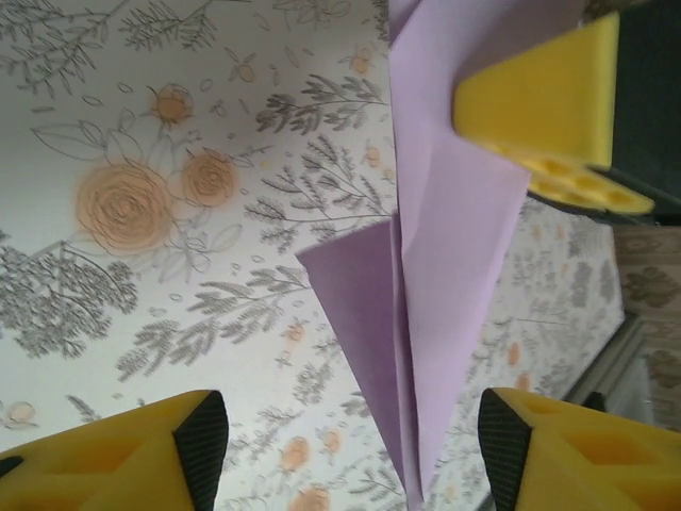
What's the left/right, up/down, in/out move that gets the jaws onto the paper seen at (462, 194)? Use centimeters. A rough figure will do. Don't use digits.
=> Three centimetres right, four centimetres up, four centimetres forward.
